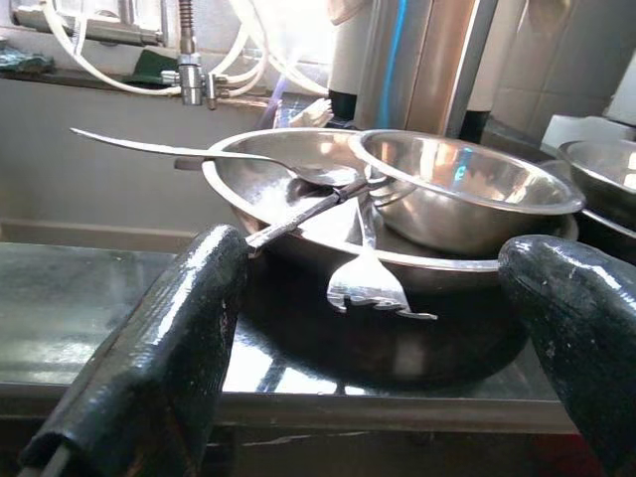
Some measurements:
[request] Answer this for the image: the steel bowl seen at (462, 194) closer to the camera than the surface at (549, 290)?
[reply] No
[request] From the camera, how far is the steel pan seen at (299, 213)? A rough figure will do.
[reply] 15cm
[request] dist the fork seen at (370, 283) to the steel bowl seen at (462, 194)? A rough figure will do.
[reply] 7cm
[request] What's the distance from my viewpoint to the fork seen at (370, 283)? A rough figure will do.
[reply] 14cm
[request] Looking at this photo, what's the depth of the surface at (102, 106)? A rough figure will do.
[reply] 54cm
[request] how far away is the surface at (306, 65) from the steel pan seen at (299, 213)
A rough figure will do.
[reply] 47cm
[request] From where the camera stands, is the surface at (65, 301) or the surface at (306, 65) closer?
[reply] The surface at (65, 301)
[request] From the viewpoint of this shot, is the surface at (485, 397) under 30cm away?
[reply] Yes
